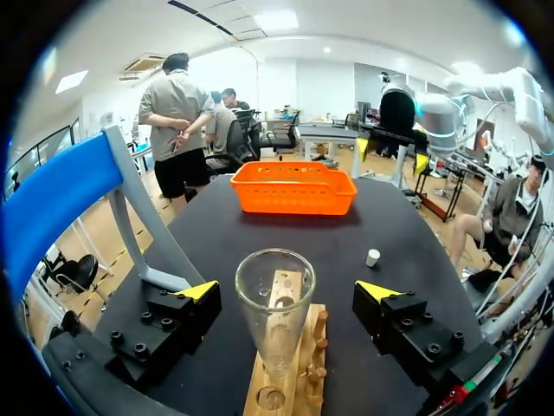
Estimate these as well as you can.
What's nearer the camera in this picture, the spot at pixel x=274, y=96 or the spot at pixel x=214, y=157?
The spot at pixel x=214, y=157.

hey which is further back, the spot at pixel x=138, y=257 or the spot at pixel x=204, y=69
The spot at pixel x=204, y=69.

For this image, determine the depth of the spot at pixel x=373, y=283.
0.27 meters.

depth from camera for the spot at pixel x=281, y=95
4.14 meters.

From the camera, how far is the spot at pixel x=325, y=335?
0.20 meters.

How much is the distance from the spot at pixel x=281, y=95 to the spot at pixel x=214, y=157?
3.73 meters.

